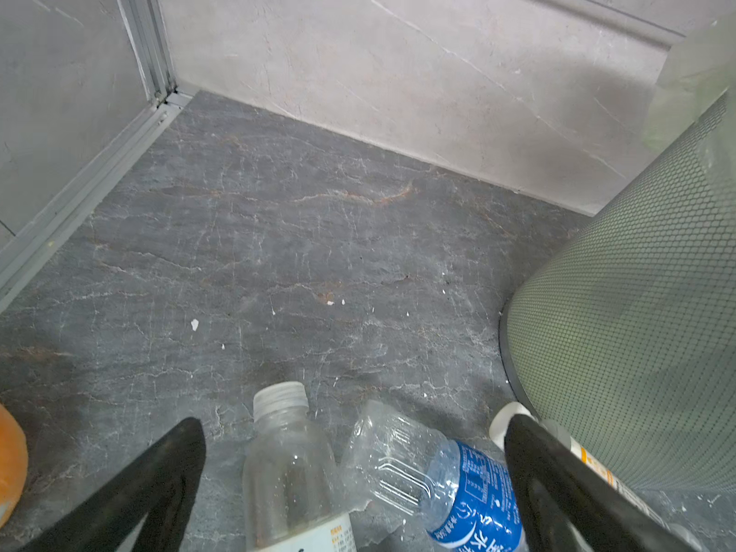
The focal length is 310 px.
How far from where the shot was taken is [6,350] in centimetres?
23.9

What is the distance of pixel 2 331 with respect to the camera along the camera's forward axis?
0.801 ft

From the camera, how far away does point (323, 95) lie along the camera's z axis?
455mm

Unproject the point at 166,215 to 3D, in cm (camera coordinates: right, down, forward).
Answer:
(-22.2, -6.3, 33.0)

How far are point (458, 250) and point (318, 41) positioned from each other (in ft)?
1.05

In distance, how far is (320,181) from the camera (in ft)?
1.35

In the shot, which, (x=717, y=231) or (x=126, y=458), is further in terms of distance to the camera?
(x=126, y=458)

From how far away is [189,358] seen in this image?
0.27 meters

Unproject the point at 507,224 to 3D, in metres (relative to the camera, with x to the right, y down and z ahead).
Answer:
(0.203, -0.072, 0.460)

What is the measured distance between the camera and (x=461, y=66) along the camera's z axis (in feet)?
1.32

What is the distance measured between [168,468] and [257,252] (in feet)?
0.90

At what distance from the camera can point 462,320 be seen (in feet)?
1.18

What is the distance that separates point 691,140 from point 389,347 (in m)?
0.26

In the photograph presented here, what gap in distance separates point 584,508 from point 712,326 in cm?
19.4

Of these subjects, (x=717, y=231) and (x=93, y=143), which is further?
(x=93, y=143)

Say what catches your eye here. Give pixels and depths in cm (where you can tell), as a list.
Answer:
- clear bottle (292,468)
- crumpled blue-label bottle (440,477): 21.9 cm

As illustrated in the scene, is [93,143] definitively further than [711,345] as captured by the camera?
Yes

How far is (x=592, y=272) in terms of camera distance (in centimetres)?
25.9
